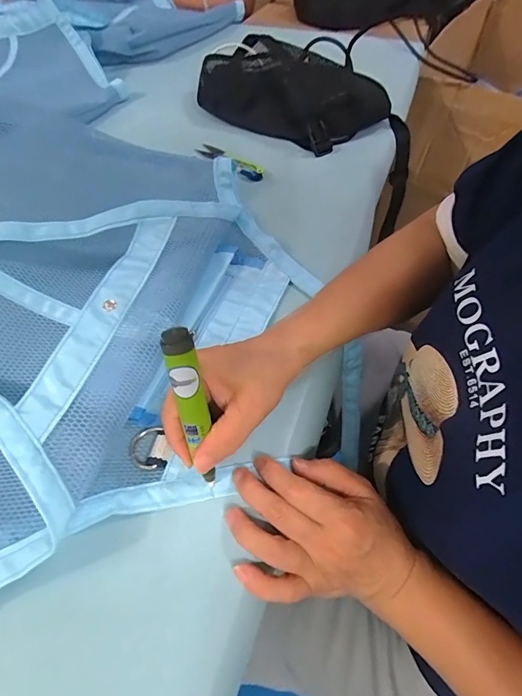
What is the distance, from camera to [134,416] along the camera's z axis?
31.2 cm

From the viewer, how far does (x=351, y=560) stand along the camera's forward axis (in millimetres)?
258

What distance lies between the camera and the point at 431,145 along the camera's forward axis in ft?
2.706

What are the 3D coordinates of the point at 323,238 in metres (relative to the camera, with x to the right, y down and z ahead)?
(0.072, -0.125, 0.463)

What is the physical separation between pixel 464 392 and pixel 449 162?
0.744 metres

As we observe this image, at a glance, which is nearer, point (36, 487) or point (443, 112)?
point (36, 487)

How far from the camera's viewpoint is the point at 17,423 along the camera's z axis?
26.2 cm

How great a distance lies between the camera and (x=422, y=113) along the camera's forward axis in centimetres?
79.4

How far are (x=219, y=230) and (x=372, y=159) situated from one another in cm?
25.8

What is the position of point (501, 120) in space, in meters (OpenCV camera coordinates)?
(0.429, -0.405, 0.720)

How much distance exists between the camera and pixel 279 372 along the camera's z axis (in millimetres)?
280

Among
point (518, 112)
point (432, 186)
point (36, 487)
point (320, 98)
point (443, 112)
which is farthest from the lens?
point (432, 186)

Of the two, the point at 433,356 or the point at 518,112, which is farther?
the point at 518,112

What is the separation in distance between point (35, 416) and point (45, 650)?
138mm

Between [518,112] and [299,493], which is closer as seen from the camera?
[299,493]

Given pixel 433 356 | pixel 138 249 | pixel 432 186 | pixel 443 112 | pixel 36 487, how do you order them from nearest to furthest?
pixel 36 487 → pixel 433 356 → pixel 138 249 → pixel 443 112 → pixel 432 186

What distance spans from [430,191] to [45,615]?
0.934 meters

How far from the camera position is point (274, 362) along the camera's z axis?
277mm

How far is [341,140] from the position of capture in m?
0.554

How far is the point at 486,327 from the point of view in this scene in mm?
244

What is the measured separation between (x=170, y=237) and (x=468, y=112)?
2.231 feet

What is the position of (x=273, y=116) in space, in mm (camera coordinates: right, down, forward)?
(18, -318, 554)

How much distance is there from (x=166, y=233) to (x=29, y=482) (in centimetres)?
23.8
